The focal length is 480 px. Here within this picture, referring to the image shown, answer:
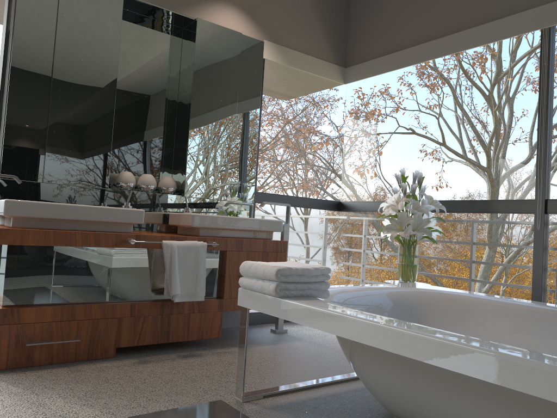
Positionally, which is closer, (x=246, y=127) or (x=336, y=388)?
(x=336, y=388)

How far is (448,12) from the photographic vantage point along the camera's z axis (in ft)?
12.1

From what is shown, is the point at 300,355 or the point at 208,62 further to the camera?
the point at 208,62

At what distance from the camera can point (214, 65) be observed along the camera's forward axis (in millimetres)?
3654

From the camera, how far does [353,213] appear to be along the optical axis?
17.0 metres

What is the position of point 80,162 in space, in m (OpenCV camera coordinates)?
(-1.26, -0.26, 3.06)

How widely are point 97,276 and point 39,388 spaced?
0.69 m

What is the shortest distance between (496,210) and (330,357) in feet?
4.91

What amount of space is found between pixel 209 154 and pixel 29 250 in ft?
4.87

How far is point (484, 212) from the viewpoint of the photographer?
132 inches

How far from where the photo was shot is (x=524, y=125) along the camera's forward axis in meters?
5.02

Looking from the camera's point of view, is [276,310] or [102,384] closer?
[276,310]

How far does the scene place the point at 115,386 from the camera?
7.47 feet

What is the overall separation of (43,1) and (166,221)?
158 cm

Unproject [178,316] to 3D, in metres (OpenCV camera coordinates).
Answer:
(-0.62, 0.69, 2.99)

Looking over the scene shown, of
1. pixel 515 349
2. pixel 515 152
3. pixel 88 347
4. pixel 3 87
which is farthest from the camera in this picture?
pixel 515 152

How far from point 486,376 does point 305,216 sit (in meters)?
8.28

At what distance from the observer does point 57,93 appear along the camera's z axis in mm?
2986

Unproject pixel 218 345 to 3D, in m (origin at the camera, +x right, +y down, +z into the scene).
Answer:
(-0.39, 0.93, 3.17)

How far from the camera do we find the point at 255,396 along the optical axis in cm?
222

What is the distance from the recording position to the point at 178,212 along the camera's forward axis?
3.49m

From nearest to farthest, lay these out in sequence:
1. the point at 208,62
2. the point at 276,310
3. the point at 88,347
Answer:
the point at 276,310
the point at 88,347
the point at 208,62

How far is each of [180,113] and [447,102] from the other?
3.64 meters
